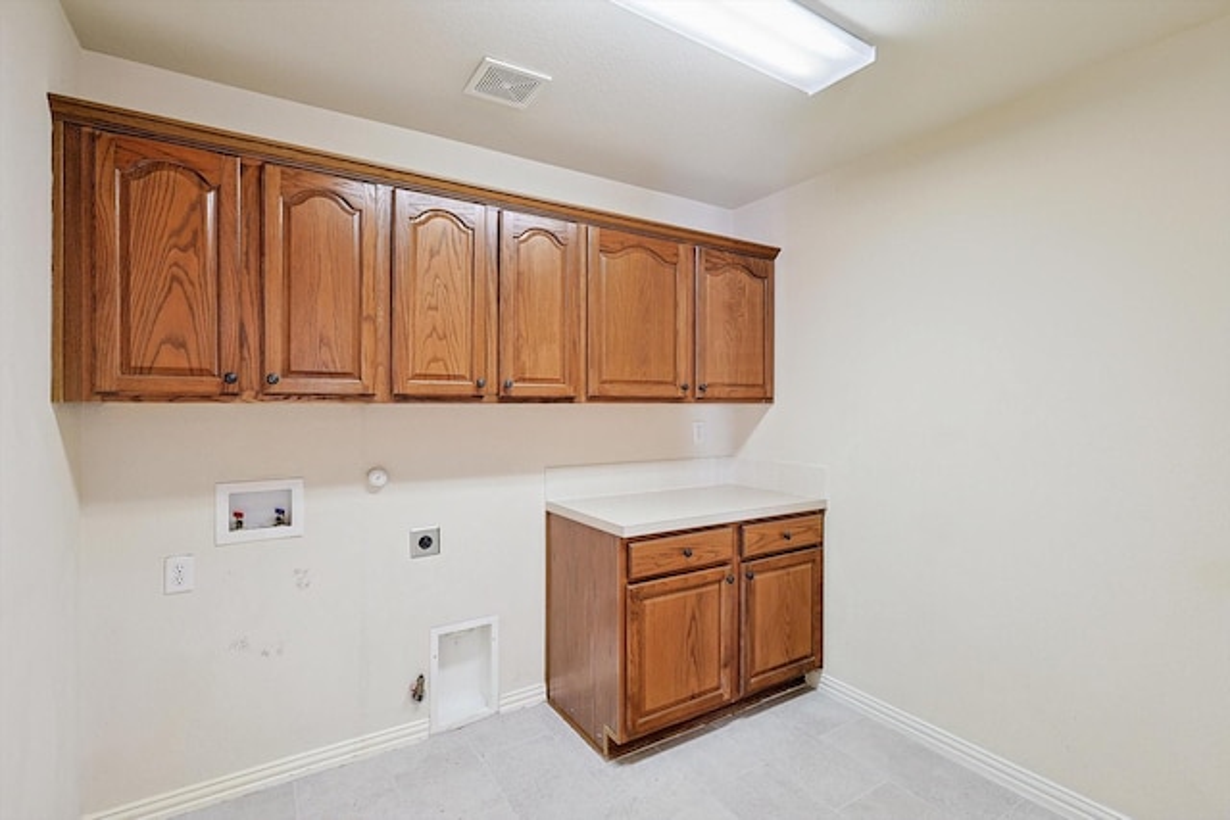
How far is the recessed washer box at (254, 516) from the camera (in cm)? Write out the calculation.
Edges: (215, 515), (302, 508)
Real span ≈ 31.7 cm
Apparent span = √((302 − 215)² + (515 − 508)²) = 87 px
Focal length ≈ 570 px
Depth = focal length × real span ÷ apparent span = 570 × 31.7 ÷ 87 = 207.7 cm
